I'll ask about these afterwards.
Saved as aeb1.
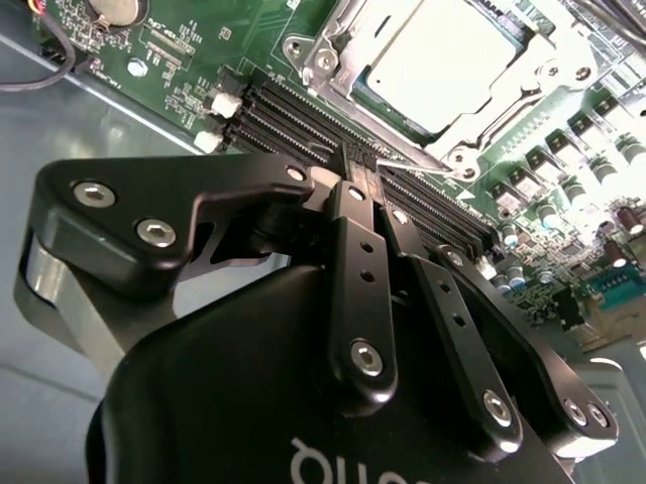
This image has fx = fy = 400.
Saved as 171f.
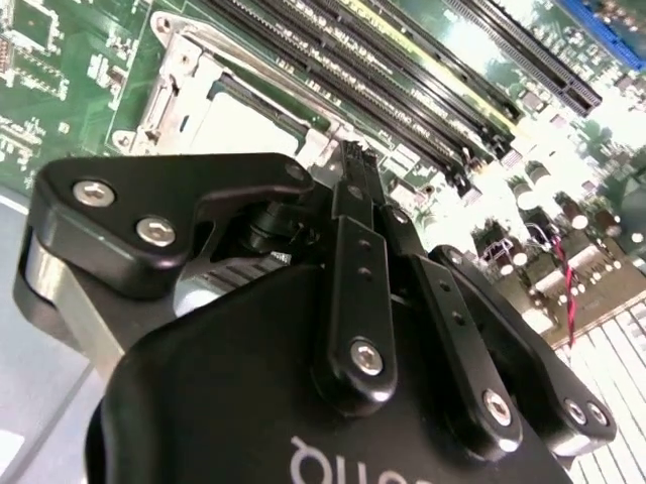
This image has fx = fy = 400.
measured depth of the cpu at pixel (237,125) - 16.6 cm
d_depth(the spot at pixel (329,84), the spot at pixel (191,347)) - 9.5 cm
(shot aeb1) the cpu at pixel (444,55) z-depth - 14.6 cm
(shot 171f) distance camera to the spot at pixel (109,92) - 17.0 cm
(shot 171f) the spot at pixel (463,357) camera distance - 8.0 cm
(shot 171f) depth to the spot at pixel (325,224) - 11.2 cm
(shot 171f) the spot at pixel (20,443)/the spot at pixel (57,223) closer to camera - The spot at pixel (57,223)
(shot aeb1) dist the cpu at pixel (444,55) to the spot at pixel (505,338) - 10.2 cm
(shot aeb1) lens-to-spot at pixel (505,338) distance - 10.7 cm
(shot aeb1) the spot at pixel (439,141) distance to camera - 17.1 cm
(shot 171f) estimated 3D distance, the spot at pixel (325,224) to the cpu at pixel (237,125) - 7.8 cm
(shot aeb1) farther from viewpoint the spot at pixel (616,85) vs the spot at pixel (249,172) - The spot at pixel (616,85)
